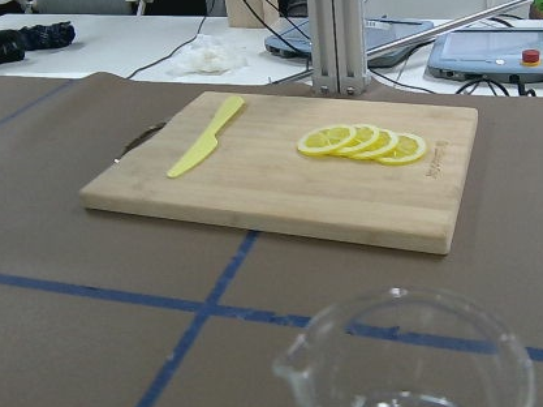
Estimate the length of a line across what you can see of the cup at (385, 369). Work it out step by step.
Physical span: about 15.2 cm
Edge pixels: (274, 369), (531, 369)
Span in the image = 531 - 274 = 257 px
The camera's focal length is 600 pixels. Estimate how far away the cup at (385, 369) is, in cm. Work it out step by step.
Depth = focal length * physical span / span in the image = 600 * 15.2 / 257 = 35.5 cm
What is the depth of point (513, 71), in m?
0.991
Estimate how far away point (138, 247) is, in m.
0.487
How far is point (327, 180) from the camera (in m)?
0.529
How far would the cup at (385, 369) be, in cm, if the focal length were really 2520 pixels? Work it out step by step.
Depth = focal length * physical span / span in the image = 2520 * 15.2 / 257 = 149.0 cm
